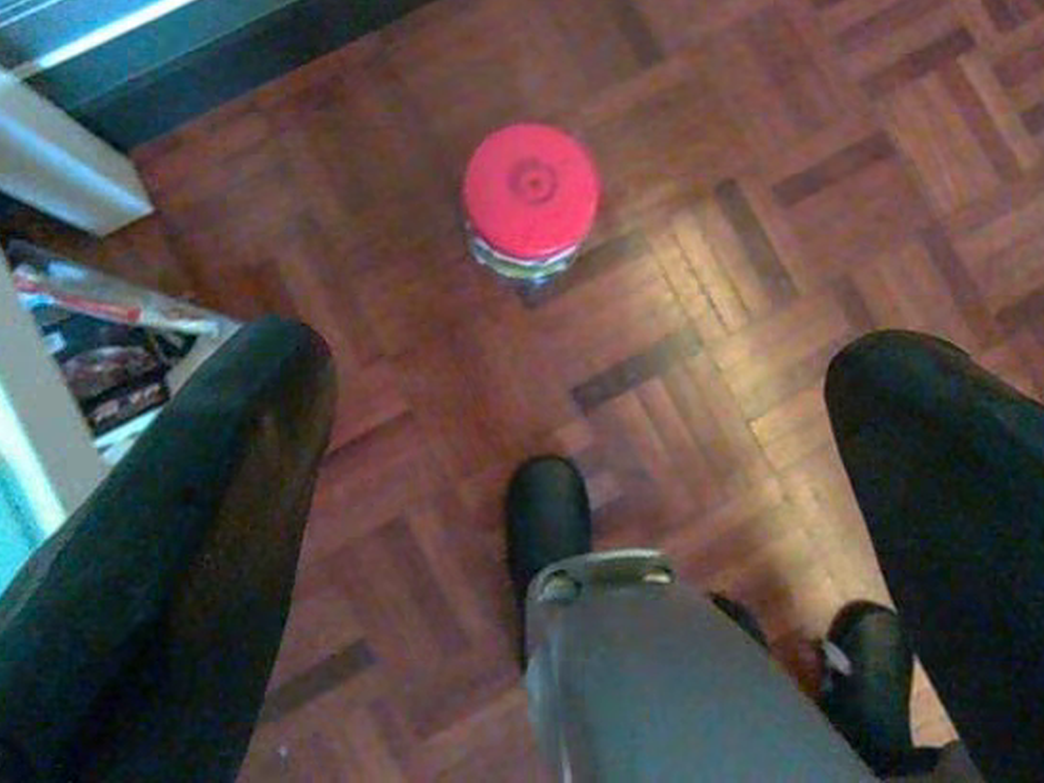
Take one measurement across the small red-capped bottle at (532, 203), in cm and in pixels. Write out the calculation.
Actual span ≈ 10.1 cm
Endpoints: (461, 185), (595, 219)
Span in pixels = √((595 − 461)² + (219 − 185)²) = 138 px
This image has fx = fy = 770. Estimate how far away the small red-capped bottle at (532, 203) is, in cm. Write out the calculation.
Depth = focal length × actual span / span in pixels = 770 × 10.1 / 138 = 56.4 cm
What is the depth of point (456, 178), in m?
0.681
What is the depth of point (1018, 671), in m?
0.069
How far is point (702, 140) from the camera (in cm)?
69.8
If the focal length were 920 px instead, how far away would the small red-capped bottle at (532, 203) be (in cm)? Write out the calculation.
Depth = focal length × actual span / span in pixels = 920 × 10.1 / 138 = 67.3 cm
